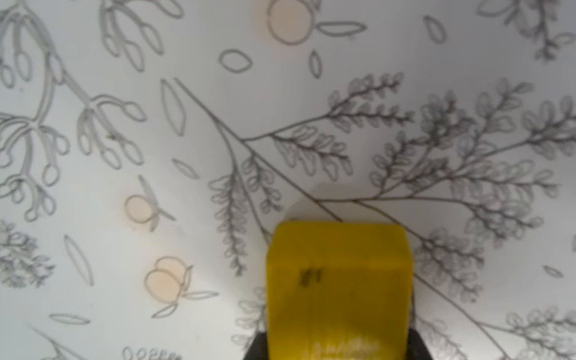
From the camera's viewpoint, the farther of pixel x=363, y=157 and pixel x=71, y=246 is pixel x=71, y=246.
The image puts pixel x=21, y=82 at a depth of 3.5in.
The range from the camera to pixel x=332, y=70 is 2.9in.
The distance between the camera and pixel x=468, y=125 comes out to 2.9in.
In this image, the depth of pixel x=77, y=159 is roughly 3.7in.
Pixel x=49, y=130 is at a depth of 3.6in.
